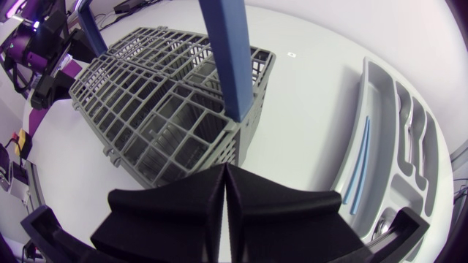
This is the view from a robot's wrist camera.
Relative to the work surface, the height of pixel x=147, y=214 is 164mm.
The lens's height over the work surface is 208mm.
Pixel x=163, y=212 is 165mm above the work surface.
